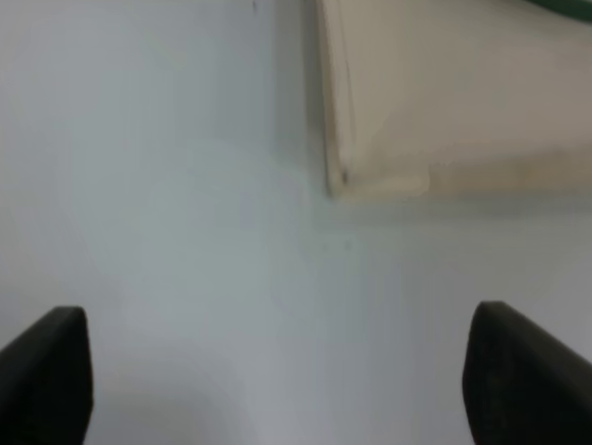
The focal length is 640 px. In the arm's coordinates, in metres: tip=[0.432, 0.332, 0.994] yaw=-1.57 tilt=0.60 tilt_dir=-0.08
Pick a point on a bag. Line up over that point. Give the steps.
Bag: pixel (425, 73)
Spot straight below the gripper: (243, 328)
Gap right in the image ≈ 0.100 m
Gap up in the image ≈ 0.138 m
Image right, in the arm's axes = (cos(yaw), sin(yaw)) = (cos(-1.57), sin(-1.57)) = (0.001, -1.000)
Image up, in the arm's axes = (-sin(yaw), cos(yaw)) = (1.000, 0.001)
Move = gap right × image right + gap up × image up = 0.100 × (0.001, -1.000) + 0.138 × (1.000, 0.001) = (0.138, -0.100) m
Target = tip + move = (0.432, 0.332) + (0.138, -0.100) = (0.570, 0.232) m
Distance to move = √(0.138² + (-0.100)²) = 0.170 m
Lined up to begin with (within 0.02 m)? 0.170 ≥ 0.02, so no
